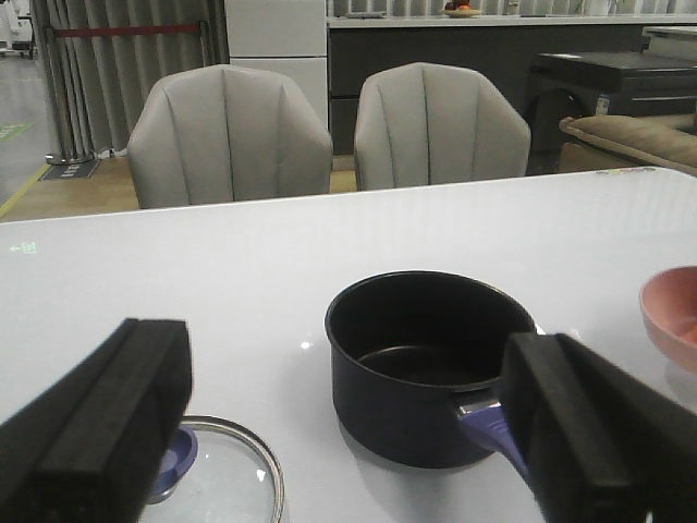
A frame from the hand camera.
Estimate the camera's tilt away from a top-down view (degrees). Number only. 63
